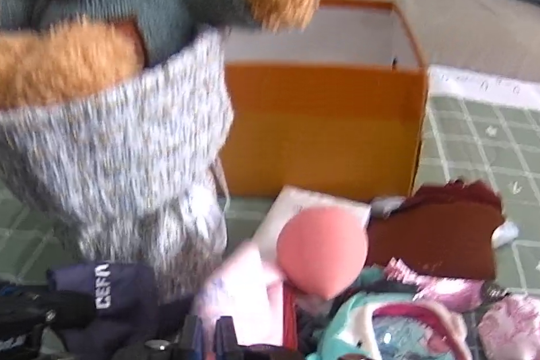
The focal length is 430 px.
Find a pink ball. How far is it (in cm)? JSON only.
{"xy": [323, 245], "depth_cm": 22.8}
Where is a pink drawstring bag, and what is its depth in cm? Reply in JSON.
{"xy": [524, 336], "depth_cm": 18.7}
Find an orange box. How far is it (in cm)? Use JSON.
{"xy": [329, 103], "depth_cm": 26.8}
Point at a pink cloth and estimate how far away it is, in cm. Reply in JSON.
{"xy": [246, 289], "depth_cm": 21.9}
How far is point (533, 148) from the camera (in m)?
0.353
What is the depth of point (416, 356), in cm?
20.5
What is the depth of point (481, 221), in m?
0.243
